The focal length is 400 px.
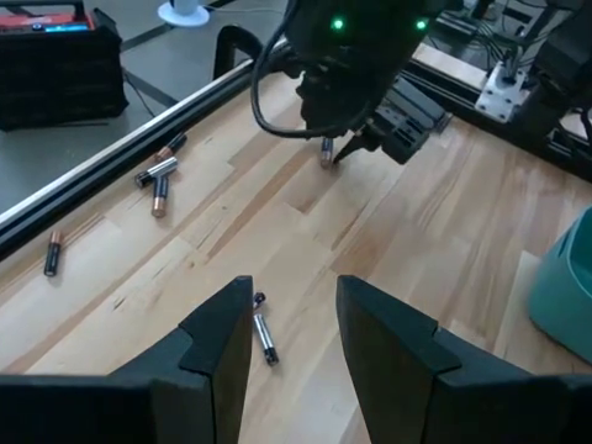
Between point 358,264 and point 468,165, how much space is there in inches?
10.05

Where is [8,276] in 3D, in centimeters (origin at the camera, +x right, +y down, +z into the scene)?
(-25.0, 4.8, 32.5)

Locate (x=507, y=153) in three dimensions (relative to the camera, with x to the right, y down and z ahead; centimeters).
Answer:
(30.7, -10.0, 60.7)

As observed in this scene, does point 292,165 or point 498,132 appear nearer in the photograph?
point 292,165

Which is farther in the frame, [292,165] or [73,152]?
[73,152]

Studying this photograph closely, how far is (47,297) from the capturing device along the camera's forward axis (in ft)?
1.061

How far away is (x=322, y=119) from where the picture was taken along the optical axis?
390 mm

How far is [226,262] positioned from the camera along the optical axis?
1.268 feet

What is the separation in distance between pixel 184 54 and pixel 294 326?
2.149 metres

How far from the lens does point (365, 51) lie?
1.138 ft

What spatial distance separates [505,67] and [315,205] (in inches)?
19.71

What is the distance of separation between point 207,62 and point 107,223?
2.003 m

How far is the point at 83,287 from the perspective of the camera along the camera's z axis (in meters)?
0.336

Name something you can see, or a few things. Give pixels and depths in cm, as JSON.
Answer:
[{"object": "loose battery", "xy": [264, 332], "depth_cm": 34.4}]

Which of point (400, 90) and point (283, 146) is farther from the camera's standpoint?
point (400, 90)

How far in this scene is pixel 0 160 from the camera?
142.5cm

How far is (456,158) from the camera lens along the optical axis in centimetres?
57.4

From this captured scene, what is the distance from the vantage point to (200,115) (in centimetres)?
50.3
